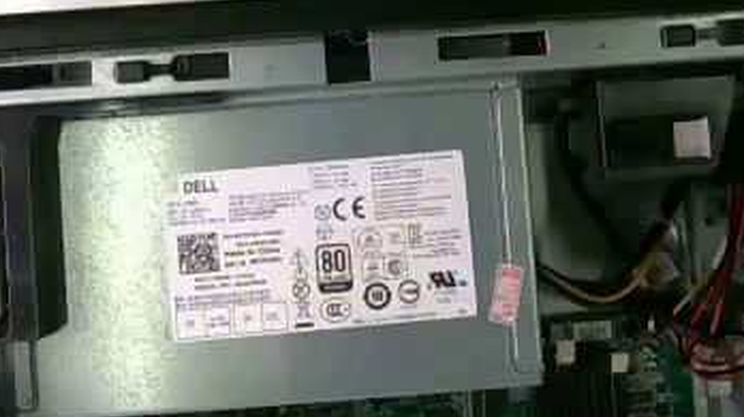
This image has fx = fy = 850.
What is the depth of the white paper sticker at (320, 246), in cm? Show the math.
Actual span ≈ 7.7 cm
Edges: (167, 260), (470, 233)
Apparent span = √((470 - 167)² + (260 - 233)²) = 304 px
Distance from the camera = focal length × actual span / apparent span = 850 × 7.7 / 304 = 21.5 cm
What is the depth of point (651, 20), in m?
0.210
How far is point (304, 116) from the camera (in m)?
0.216
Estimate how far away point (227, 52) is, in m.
0.207
